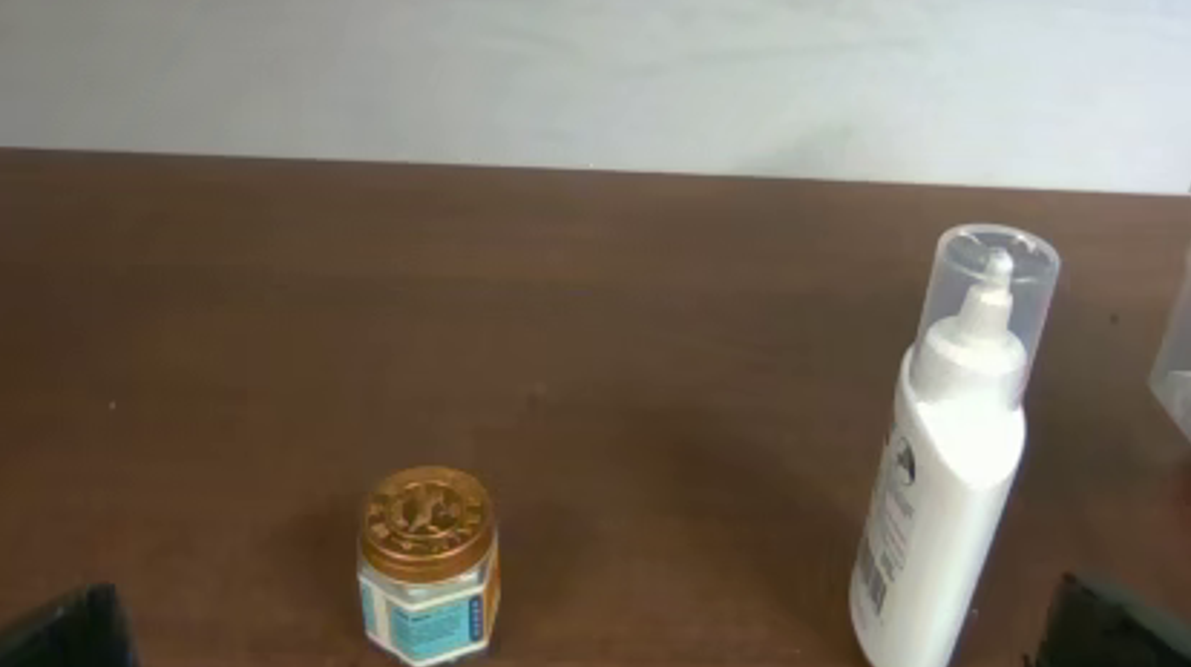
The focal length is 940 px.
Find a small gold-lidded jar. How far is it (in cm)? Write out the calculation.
Pixel: (430, 579)
Endpoints: (422, 467), (434, 662)
Size in pixels = sqrt((434 - 422)^2 + (662 - 467)^2) = 195 px
True size ≈ 5.9 cm
Distance = focal length * true size / size in pixels = 940 * 5.9 / 195 = 28.4 cm
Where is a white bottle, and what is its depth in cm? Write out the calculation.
Pixel: (959, 426)
Endpoints: (887, 440), (1013, 470)
Size in pixels = sqrt((1013 - 887)^2 + (470 - 440)^2) = 130 px
True size ≈ 3.3 cm
Distance = focal length * true size / size in pixels = 940 * 3.3 / 130 = 23.9 cm
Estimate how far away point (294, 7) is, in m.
0.59
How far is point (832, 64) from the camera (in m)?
0.60
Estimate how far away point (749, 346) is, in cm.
45.2
